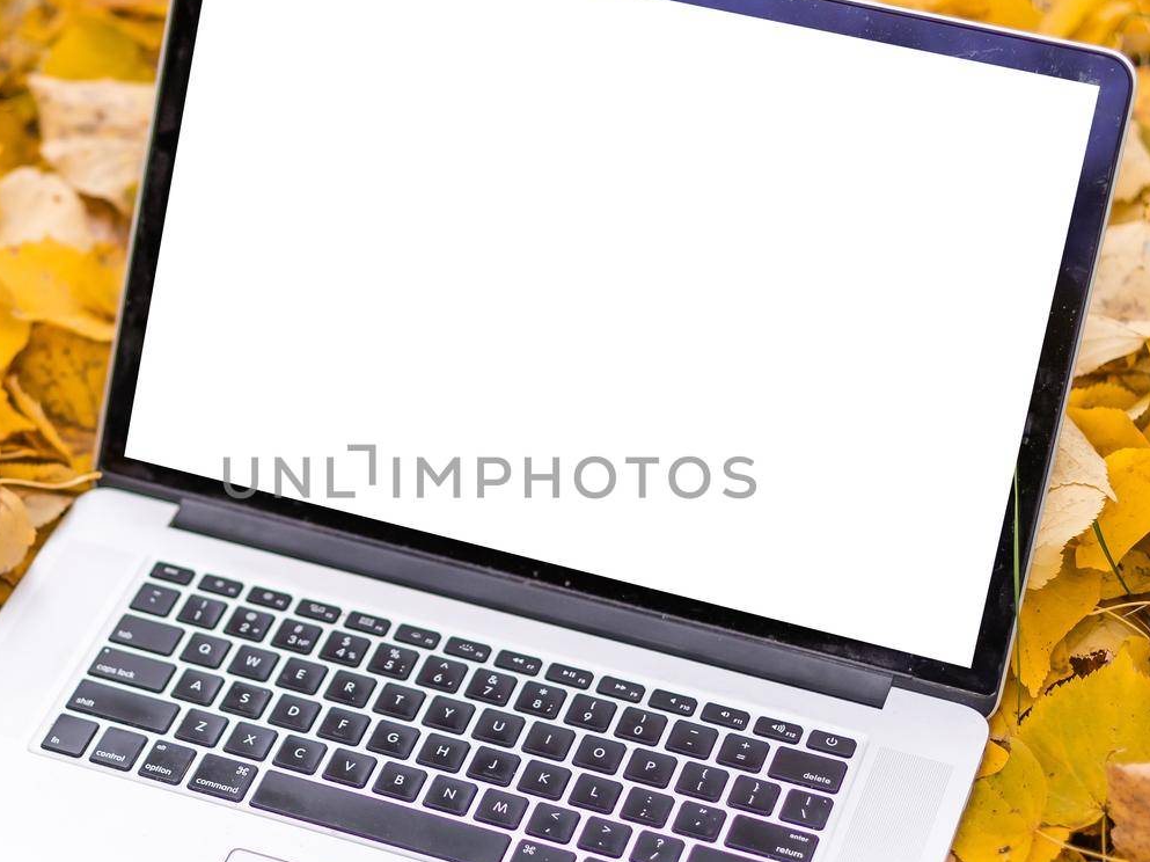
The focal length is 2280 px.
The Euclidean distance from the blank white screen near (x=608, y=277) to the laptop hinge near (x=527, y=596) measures thirteen centimetres.
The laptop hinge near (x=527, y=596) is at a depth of eighty-seven centimetres.
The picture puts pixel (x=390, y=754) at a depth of eighty-three centimetres.
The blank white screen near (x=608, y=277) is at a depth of eighty-five centimetres.
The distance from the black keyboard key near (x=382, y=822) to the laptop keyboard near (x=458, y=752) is four centimetres.
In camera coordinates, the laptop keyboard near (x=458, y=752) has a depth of eighty-three centimetres.
